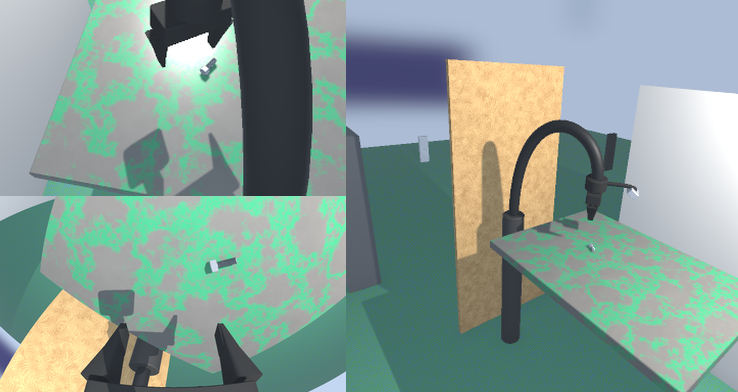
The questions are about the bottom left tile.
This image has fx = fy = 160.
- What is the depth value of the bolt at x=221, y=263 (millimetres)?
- 209 mm
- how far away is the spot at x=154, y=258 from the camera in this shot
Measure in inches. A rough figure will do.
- 9 in
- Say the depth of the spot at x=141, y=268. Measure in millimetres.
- 242 mm
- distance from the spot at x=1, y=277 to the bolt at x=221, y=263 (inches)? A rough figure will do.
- 99 in
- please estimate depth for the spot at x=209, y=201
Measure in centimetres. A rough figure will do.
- 17 cm
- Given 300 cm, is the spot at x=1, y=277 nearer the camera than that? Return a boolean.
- true
